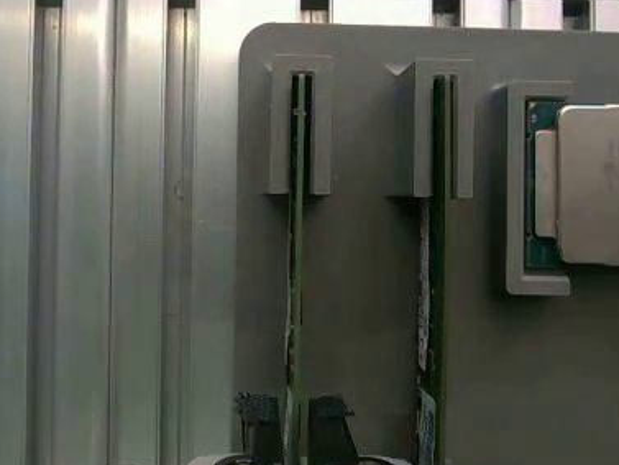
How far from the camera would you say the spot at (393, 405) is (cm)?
Looks like 18.8 cm.

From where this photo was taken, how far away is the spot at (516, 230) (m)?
Around 0.179 m.

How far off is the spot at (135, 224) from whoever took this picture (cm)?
I'd estimate 18.9 cm.

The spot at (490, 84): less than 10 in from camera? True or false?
True

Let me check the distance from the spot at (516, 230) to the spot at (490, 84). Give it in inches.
1.7 in

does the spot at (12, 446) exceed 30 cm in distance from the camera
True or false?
False

